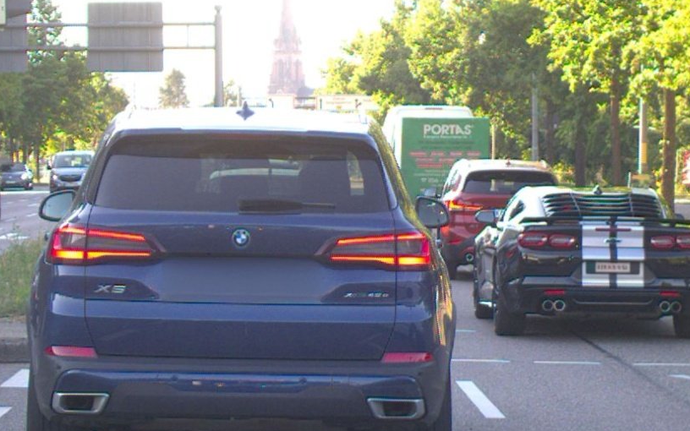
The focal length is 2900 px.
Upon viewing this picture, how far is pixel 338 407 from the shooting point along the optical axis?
39.9 ft

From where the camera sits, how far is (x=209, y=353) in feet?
40.2

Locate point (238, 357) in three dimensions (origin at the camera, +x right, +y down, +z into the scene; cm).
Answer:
(-45, 60, 1223)

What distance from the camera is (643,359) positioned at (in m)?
23.3

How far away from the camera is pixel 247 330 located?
40.0 ft

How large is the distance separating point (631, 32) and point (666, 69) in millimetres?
1721

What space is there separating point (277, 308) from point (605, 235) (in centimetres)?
1263

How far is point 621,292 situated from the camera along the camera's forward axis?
24471mm

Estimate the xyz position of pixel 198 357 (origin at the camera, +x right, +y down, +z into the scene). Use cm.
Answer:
(-62, 60, 1227)

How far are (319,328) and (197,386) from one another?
1.87 ft

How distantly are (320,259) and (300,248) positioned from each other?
3.8 inches

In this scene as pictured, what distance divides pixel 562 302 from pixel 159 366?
12.7 m

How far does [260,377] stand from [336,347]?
349 mm

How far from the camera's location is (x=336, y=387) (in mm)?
12235

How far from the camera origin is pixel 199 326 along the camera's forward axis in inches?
481

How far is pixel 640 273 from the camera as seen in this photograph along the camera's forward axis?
2454 cm

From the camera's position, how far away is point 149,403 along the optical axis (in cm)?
1213

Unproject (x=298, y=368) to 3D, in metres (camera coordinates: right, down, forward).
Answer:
(-0.20, 0.64, 12.24)
